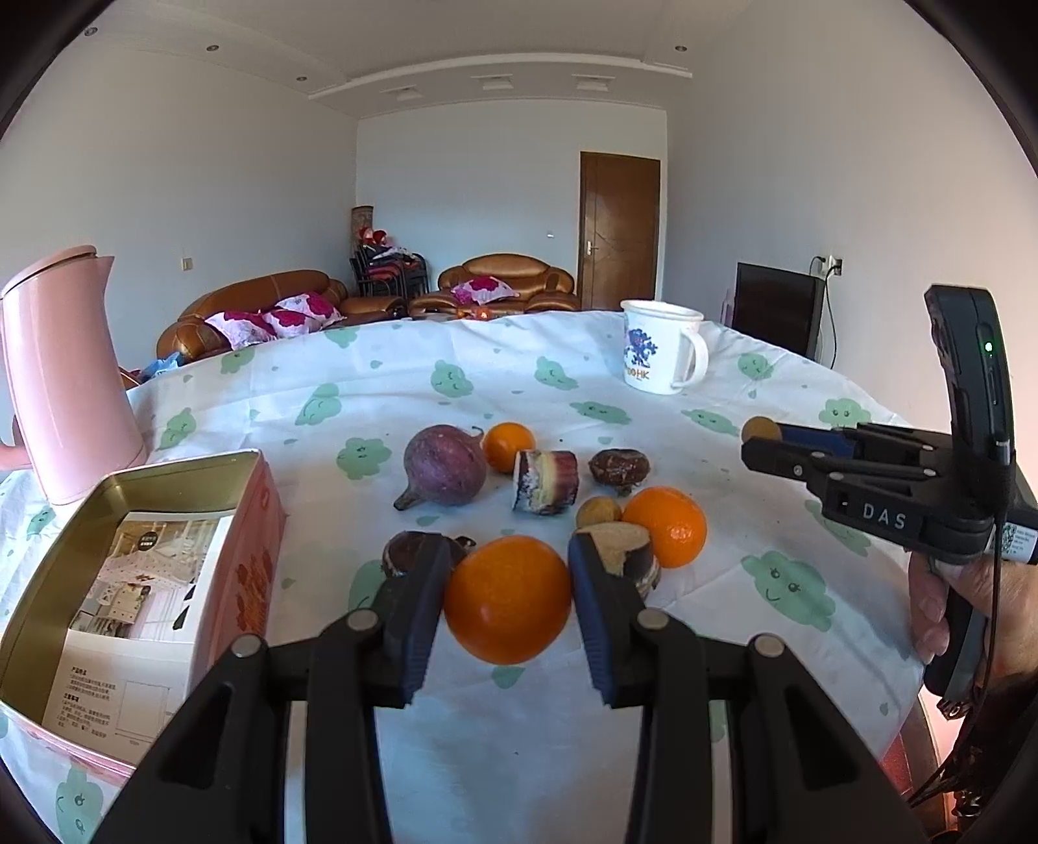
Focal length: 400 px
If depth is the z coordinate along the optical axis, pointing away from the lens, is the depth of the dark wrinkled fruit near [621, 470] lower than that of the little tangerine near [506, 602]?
no
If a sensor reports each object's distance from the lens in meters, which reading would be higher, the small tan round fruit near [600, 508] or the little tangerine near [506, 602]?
the small tan round fruit
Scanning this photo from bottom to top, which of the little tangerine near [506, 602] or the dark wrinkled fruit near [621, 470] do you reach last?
the dark wrinkled fruit
